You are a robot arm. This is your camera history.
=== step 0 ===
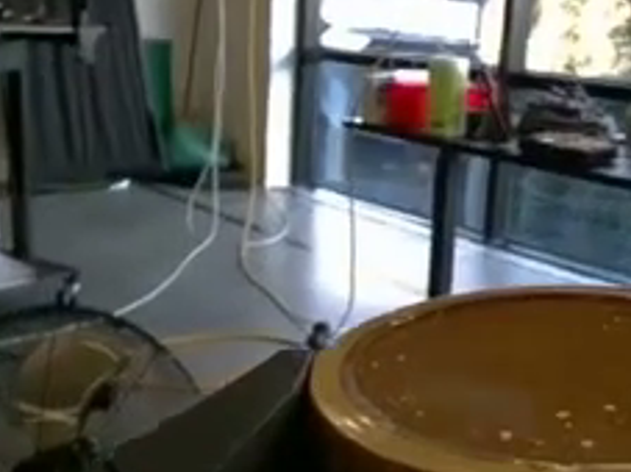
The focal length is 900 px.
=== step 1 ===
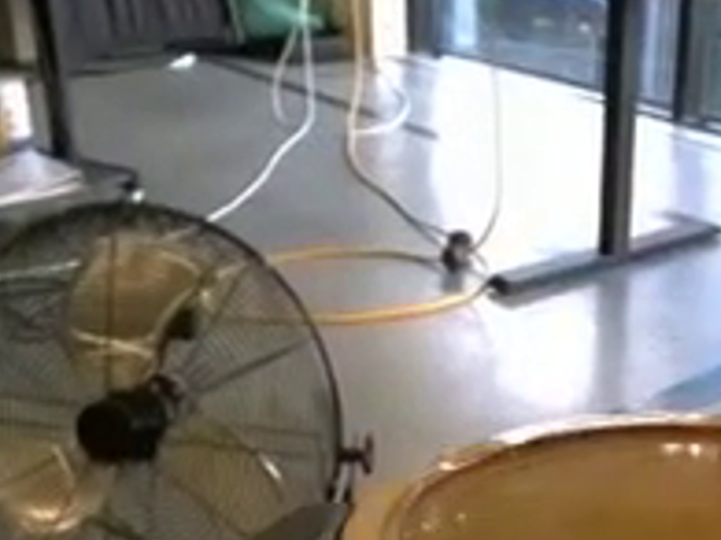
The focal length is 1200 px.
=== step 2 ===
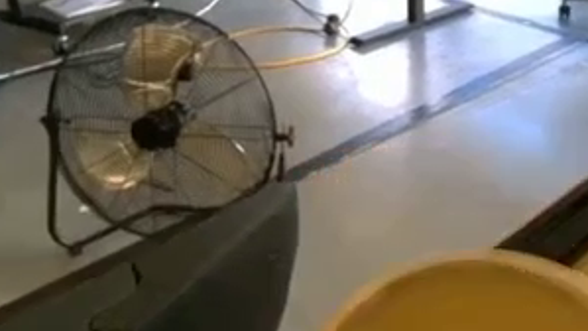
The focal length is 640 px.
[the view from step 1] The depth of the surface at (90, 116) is 4.37 m.
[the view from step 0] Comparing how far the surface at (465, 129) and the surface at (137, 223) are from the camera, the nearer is the surface at (465, 129).
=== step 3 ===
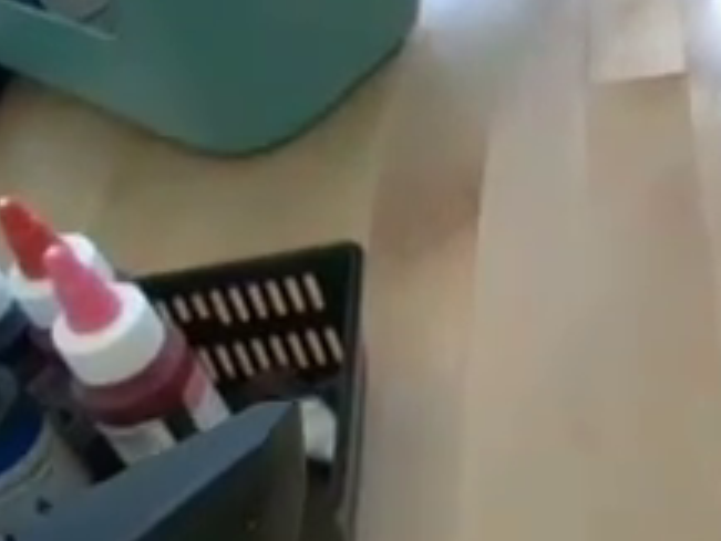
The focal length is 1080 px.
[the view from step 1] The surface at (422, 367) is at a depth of 2.47 m.
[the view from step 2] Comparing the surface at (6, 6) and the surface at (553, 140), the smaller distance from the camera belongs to the surface at (553, 140).
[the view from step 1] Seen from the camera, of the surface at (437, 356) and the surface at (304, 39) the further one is the surface at (304, 39).
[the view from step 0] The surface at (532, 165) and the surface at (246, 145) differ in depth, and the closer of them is the surface at (532, 165).
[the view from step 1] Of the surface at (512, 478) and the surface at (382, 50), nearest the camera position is the surface at (512, 478).
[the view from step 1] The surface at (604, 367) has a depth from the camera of 2.44 m.
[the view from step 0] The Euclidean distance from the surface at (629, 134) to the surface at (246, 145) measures 3.15 m.
